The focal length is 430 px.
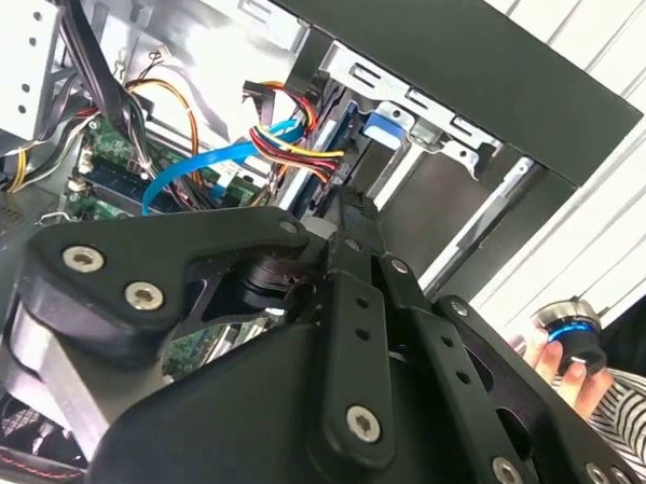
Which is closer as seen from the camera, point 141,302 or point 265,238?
point 141,302

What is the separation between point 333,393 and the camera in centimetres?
6.5

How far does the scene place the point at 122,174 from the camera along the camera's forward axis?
1.128ft

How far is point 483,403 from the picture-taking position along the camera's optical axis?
8.0cm

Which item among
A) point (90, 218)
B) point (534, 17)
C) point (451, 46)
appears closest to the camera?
point (451, 46)

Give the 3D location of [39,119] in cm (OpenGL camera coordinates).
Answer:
(-12.5, 5.4, -18.5)

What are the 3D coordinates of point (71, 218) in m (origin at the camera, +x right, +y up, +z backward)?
(-0.215, 0.020, -0.362)

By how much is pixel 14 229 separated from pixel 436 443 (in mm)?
361

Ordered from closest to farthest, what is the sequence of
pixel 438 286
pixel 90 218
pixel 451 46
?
pixel 451 46 < pixel 438 286 < pixel 90 218

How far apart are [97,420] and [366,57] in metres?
0.144

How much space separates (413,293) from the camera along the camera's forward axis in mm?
118

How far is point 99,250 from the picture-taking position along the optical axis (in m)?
0.073

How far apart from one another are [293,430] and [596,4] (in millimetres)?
373

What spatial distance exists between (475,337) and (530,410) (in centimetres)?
2.0

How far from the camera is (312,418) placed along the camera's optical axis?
2.53 inches

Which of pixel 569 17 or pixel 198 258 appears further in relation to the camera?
pixel 569 17

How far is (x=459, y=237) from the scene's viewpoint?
203 millimetres

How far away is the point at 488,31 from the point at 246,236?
0.386 ft

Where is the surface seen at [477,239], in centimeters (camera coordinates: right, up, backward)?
(7.2, 0.1, -20.0)

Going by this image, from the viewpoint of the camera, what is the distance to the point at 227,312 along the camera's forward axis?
0.105 metres

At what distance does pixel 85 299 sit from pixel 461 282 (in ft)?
0.585

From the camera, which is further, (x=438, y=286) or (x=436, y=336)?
(x=438, y=286)

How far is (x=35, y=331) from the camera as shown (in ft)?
0.218
